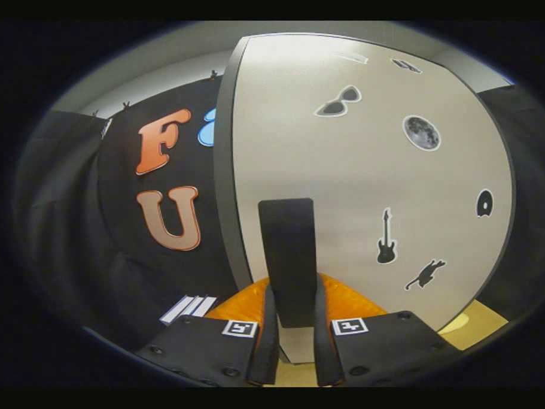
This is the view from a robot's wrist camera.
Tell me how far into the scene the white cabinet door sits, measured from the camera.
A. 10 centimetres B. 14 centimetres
B. 14 centimetres
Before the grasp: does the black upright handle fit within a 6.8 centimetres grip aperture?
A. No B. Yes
B. Yes
